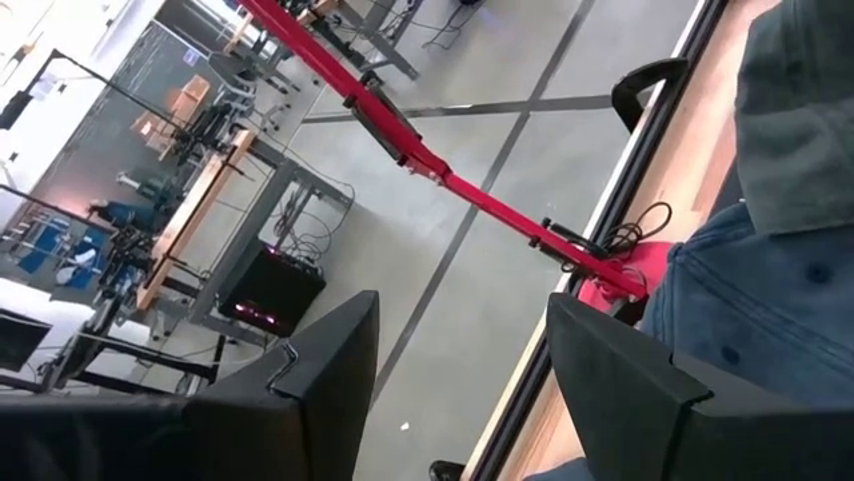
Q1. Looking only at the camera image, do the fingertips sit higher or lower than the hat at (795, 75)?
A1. lower

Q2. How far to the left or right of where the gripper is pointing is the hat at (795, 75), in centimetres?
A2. 17.4 to the right

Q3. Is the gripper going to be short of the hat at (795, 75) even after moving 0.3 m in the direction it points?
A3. no

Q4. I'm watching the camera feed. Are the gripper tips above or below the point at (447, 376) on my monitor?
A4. above

